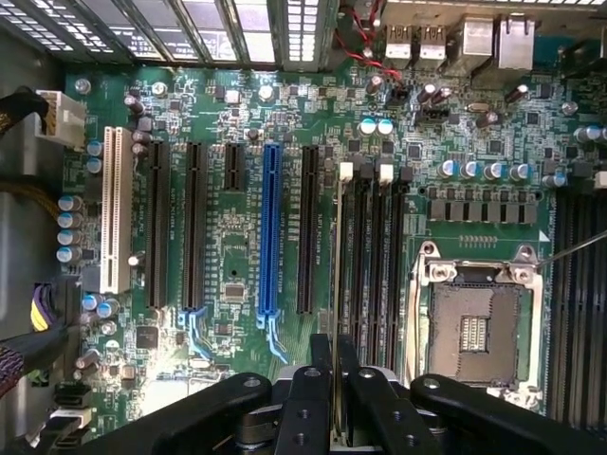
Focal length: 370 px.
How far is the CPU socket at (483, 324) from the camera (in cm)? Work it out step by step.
Real span ~ 7.8 cm
Edges: (406, 321), (541, 327)
Span in the image = sqrt((541 - 406)**2 + (327 - 321)**2) = 135 px
Depth = focal length * real span / span in the image = 370 * 7.8 / 135 = 21.4 cm
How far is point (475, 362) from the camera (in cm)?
20.9
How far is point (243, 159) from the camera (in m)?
0.201
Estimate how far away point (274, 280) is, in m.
0.201
